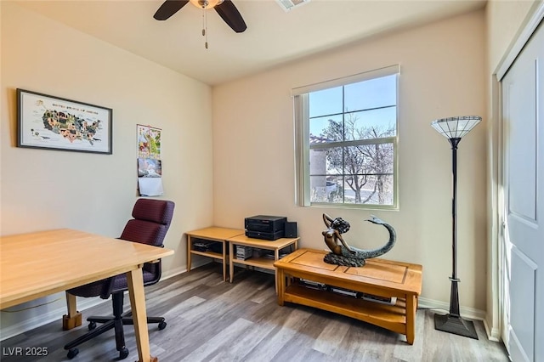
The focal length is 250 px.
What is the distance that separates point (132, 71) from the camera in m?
2.80

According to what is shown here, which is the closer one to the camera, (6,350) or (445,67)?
(6,350)

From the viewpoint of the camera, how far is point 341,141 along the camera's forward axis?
284 cm

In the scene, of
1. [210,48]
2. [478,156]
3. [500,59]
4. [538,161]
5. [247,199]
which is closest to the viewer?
[538,161]

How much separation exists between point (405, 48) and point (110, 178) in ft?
10.5

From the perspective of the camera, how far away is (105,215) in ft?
8.39

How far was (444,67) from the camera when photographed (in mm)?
2244

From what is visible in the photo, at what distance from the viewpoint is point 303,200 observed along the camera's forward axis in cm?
302

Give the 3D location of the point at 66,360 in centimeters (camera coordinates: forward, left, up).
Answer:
(168, 136, -119)

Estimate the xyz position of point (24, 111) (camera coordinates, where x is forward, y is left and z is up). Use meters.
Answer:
(2.03, 1.99, 0.55)

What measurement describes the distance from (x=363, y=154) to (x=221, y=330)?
214 cm

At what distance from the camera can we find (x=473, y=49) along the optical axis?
2.13 m

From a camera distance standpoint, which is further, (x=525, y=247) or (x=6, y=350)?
(x=6, y=350)

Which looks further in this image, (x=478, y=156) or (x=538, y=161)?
(x=478, y=156)

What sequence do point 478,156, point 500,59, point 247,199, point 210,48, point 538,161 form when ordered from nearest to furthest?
1. point 538,161
2. point 500,59
3. point 478,156
4. point 210,48
5. point 247,199

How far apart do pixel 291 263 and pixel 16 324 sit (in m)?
2.24

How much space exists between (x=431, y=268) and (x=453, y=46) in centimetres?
198

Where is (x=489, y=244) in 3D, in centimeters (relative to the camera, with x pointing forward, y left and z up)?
(201, -172, -50)

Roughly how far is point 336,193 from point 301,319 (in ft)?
4.43

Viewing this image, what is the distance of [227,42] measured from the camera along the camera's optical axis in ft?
8.44

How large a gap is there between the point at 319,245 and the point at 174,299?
1.62 m

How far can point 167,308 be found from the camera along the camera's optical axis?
237 cm

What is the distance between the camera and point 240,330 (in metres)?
2.02
